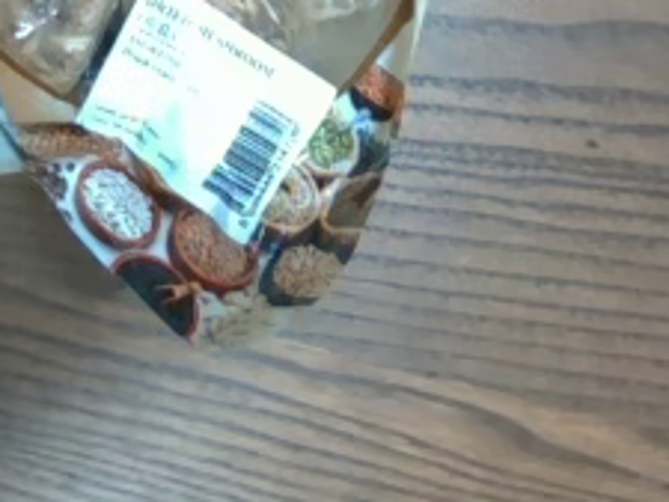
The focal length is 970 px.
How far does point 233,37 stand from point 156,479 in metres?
0.132

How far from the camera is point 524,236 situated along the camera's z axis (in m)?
0.288

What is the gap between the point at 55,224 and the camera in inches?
9.82

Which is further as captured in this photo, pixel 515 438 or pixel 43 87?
pixel 515 438

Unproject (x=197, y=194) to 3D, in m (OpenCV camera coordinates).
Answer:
(-0.031, -0.012, 0.213)

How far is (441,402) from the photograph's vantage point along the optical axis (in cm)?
29.1

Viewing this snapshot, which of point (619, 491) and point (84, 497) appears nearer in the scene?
point (84, 497)

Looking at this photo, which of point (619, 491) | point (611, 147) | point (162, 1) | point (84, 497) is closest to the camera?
point (162, 1)

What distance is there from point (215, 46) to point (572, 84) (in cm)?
11.9

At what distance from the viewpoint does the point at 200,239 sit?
0.217m

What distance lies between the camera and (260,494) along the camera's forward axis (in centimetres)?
28.0

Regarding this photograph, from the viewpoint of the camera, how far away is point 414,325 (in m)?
0.284

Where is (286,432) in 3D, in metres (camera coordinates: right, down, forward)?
(-0.014, 0.053, 0.279)

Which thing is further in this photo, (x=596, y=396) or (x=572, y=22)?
(x=596, y=396)

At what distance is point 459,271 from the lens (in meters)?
0.284

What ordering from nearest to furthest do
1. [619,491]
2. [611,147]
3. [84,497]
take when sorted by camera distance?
[84,497] → [611,147] → [619,491]

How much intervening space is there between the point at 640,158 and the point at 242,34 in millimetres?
138

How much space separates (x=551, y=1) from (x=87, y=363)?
0.159 metres

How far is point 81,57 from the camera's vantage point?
0.199m

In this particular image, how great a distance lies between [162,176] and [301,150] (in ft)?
0.103

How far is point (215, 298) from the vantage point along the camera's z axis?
0.215m

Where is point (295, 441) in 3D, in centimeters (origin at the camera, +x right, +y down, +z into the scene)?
(-1.2, 5.5, 28.0)

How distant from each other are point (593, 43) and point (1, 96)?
0.163m
